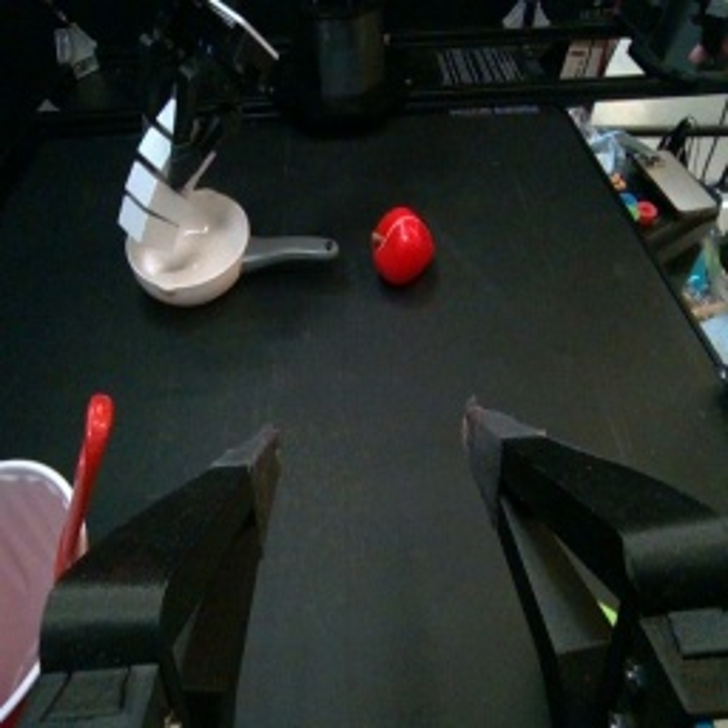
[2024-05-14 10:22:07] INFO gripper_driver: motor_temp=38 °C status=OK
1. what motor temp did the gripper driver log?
The gripper driver logged a motor temp of 38 °C.
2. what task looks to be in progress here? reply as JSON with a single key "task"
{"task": "tabletop manipulation, with the open gripper not holding anything yet"}
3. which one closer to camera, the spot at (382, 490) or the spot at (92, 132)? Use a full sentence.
Of the spot at (92, 132) and the spot at (382, 490), the one nearer the lens is the spot at (382, 490).
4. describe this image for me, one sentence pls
A wrist-camera view of a dark tabletop with a small pale pan, a shiny red apple-like object, and a white-rimmed container beside a red handle, with two black gripper fingers in the foreground.
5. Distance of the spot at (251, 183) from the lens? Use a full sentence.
The distance from the camera to the spot at (251, 183) is 554 mm.
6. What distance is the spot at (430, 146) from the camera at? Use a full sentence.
The camera sees the spot at (430, 146) at a depth of 590 mm.
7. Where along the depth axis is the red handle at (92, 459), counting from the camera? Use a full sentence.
The estimated depth of the red handle at (92, 459) from the camera is 162 mm.
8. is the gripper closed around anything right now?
No, it's open and empty.
